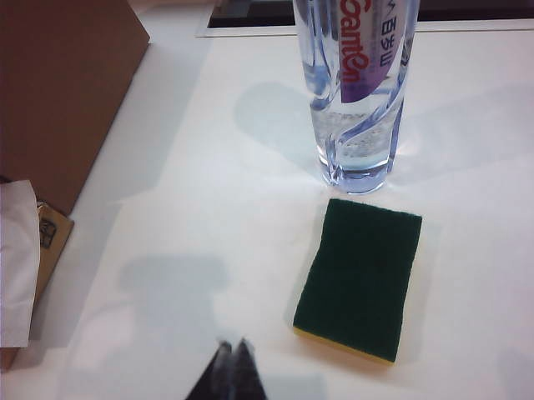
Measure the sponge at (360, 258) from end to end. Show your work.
Physical span ~ 10.0 cm
Edges: (343, 345), (371, 206)
Apparent span = sqrt((371 - 343)**2 + (345 - 206)**2) = 142 px
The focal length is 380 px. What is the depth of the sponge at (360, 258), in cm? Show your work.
Distance = focal length * physical span / apparent span = 380 * 10.0 / 142 = 26.8 cm
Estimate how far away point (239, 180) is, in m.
0.350
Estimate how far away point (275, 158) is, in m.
0.353
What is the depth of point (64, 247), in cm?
35.7
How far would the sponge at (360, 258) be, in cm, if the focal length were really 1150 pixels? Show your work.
Distance = focal length * physical span / apparent span = 1150 * 10.0 / 142 = 81.0 cm
